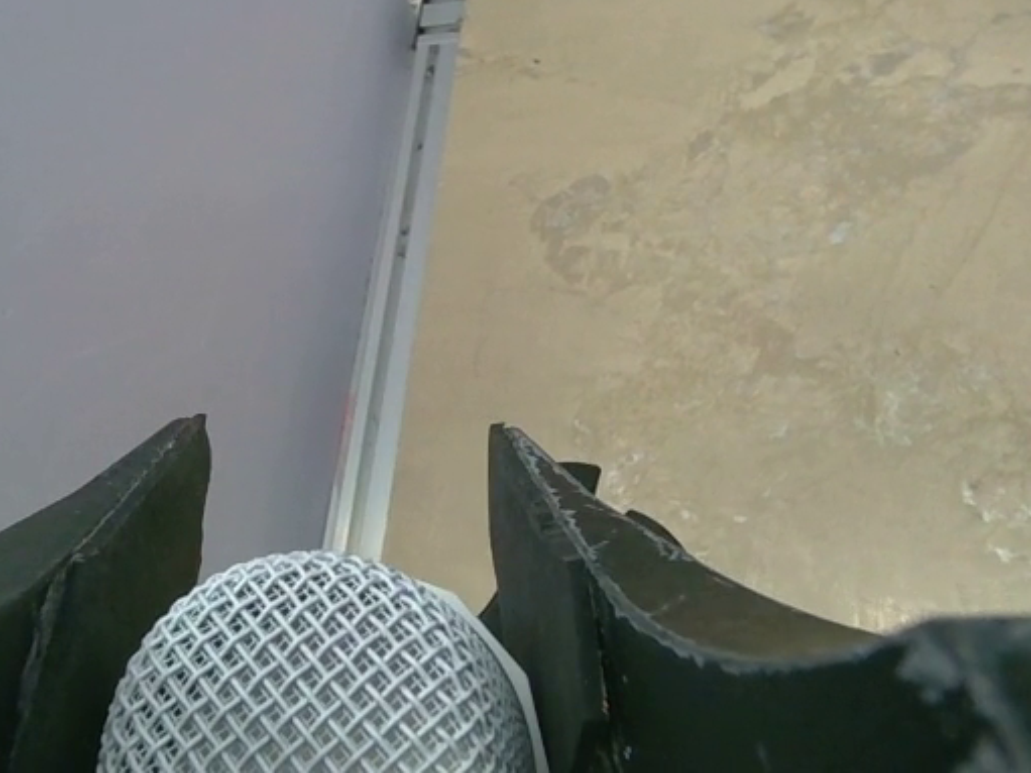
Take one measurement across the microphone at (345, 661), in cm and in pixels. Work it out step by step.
Physical span: about 4.2 cm
Edge pixels: (130, 661), (511, 661)
Apparent span = 511 - 130 = 381 px
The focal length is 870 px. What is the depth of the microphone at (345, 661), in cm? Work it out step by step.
Distance from the camera = focal length * physical span / apparent span = 870 * 4.2 / 381 = 9.6 cm
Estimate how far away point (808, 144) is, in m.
0.510
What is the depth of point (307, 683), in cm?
8.9
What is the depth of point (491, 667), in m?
0.095
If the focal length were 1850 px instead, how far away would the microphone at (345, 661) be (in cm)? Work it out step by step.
Distance from the camera = focal length * physical span / apparent span = 1850 * 4.2 / 381 = 20.4 cm
